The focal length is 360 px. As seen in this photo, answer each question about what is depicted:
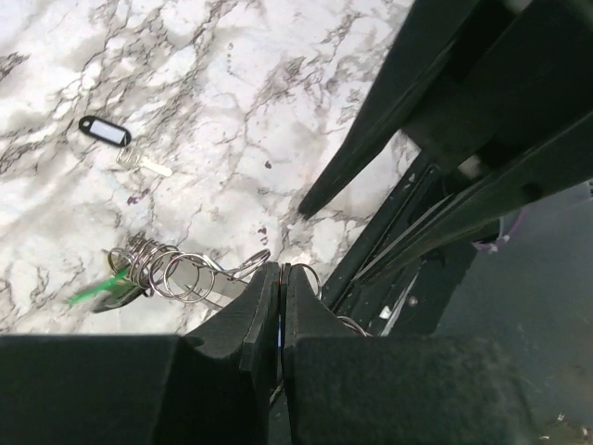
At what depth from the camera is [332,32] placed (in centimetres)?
51.4

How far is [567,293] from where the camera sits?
58.3cm

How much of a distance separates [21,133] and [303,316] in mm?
368

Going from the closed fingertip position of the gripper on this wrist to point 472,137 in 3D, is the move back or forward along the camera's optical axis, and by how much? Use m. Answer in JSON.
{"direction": "forward", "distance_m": 0.020}

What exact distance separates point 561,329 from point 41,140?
28.63 inches

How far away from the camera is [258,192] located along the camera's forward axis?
0.411 metres

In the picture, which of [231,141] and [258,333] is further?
[231,141]

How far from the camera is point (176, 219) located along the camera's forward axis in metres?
0.369

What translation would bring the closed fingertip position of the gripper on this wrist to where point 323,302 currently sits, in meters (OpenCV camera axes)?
(0.034, 0.068, 0.266)

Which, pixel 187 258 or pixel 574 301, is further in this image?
pixel 574 301

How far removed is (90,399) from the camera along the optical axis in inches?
1.19

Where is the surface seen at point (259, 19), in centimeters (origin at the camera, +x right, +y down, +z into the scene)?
(-5.2, -26.9, 46.8)

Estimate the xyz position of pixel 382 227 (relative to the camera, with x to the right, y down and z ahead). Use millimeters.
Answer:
(107, 1, 472)

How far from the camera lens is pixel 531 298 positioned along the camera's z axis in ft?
1.792

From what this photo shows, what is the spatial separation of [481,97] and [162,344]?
6.38 inches

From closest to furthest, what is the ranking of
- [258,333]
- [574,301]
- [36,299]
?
[258,333] → [36,299] → [574,301]

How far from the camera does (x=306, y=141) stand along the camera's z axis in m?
0.453

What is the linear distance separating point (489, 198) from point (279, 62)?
39.3 centimetres

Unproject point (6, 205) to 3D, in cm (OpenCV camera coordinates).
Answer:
(-25.6, -1.9, 31.3)

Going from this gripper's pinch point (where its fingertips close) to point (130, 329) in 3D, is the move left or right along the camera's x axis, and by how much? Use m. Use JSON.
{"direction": "left", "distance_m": 0.148}

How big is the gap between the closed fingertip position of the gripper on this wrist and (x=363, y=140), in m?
0.066

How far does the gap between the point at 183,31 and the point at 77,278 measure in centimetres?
29.8

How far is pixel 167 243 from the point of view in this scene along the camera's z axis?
0.359 m

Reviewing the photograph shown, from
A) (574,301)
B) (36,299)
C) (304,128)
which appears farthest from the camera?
(574,301)

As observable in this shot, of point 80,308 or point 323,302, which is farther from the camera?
point 323,302

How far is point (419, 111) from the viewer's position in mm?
184

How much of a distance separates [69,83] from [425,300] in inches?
18.53
